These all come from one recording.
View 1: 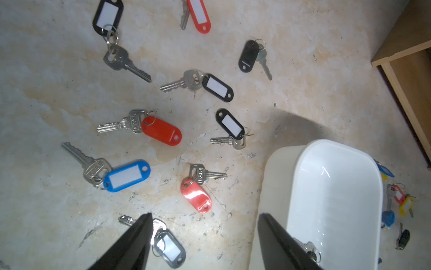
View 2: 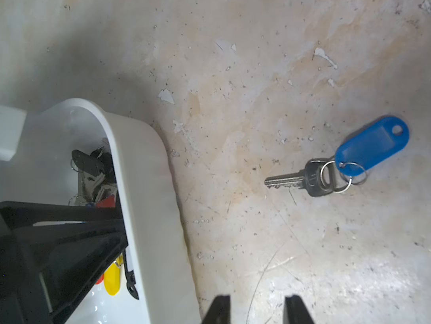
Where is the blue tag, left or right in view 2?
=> Right.
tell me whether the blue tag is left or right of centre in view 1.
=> Left.
